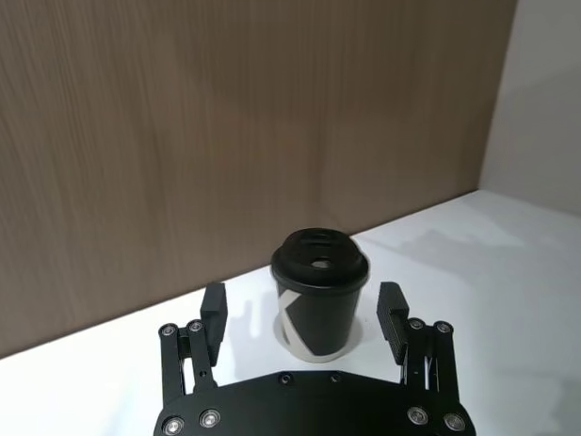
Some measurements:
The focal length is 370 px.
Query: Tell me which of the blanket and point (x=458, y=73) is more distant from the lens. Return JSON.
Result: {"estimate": null}
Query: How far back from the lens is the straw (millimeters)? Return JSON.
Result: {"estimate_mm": null}
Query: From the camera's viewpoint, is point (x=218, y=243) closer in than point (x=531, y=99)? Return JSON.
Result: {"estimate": true}
